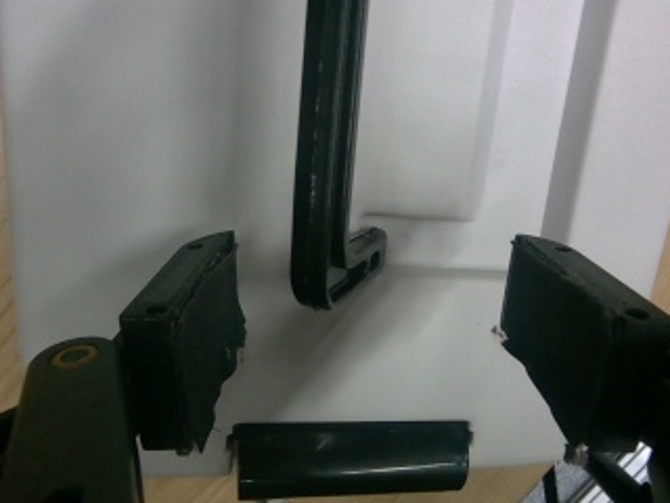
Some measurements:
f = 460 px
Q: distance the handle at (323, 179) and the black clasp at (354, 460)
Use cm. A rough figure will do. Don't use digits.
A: Nine centimetres.
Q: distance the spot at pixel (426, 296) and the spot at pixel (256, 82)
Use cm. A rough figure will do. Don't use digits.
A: Seven centimetres.
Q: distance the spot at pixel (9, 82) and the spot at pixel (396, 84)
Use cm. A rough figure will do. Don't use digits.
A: Nine centimetres.
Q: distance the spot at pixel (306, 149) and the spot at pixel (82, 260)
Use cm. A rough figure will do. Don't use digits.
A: Seven centimetres.
